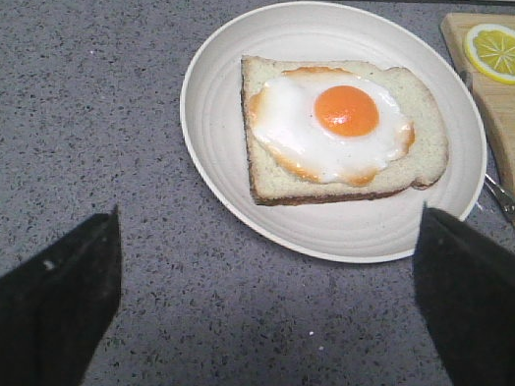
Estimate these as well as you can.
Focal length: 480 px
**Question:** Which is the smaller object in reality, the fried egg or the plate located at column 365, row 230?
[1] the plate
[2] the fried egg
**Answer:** [2]

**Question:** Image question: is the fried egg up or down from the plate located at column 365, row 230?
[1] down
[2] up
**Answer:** [2]

